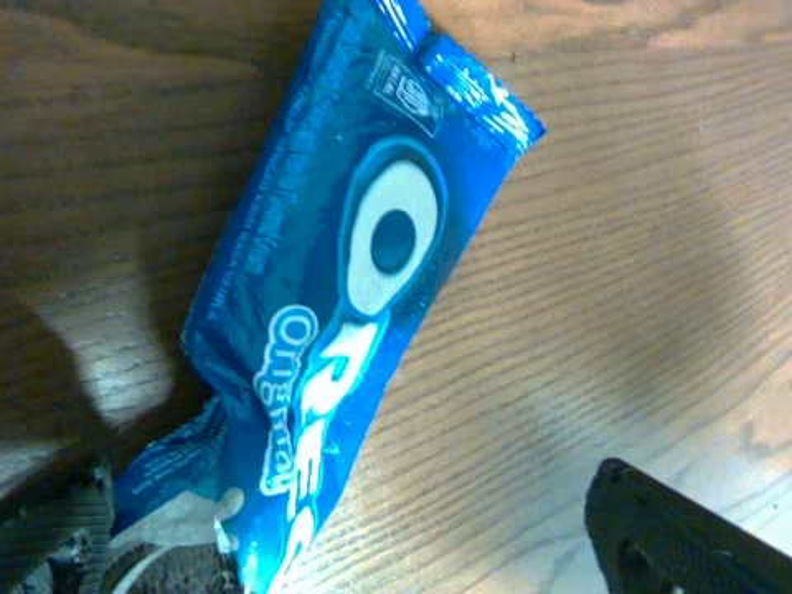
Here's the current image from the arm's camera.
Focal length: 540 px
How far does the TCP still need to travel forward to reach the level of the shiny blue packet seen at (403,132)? Around 2.9 centimeters
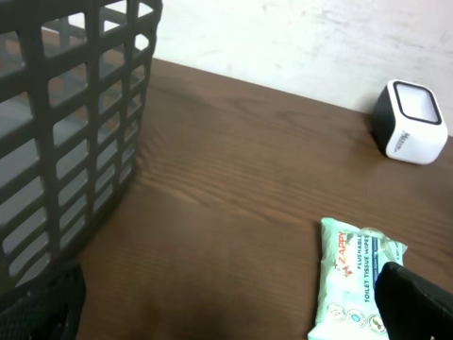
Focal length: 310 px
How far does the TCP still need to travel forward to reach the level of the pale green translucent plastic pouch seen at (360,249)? Around 14.8 centimeters
